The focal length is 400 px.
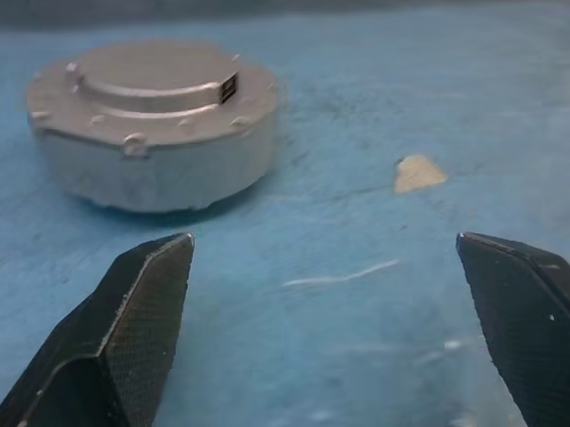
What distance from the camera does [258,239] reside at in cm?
13.5

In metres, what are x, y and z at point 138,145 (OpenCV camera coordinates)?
(-0.044, -0.020, 0.119)

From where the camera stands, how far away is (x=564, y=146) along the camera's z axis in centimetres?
19.6

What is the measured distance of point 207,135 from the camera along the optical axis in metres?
0.125

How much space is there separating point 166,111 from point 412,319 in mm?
101

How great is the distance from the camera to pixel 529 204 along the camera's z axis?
0.516 ft

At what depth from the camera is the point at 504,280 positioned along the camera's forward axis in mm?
80

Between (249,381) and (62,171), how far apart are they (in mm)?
92

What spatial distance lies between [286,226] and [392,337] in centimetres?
5.4

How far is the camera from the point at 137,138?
0.394 feet

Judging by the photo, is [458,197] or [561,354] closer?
[561,354]

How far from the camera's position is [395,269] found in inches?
5.04

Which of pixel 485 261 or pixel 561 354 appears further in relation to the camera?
pixel 485 261

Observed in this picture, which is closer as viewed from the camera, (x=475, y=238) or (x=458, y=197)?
(x=475, y=238)

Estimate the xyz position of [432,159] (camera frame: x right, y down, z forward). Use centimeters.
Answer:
(6.7, -2.5, 18.1)

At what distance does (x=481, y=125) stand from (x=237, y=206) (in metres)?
0.144

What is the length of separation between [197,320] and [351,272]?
1.97 inches

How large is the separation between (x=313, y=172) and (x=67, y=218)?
0.096 m

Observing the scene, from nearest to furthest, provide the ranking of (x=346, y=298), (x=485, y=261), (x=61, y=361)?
(x=61, y=361) < (x=485, y=261) < (x=346, y=298)

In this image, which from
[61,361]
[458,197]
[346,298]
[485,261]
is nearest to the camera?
[61,361]

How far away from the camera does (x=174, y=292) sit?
88mm

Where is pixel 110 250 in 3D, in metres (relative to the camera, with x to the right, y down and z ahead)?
(-0.057, 0.012, 0.127)

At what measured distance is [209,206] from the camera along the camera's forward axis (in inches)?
5.80
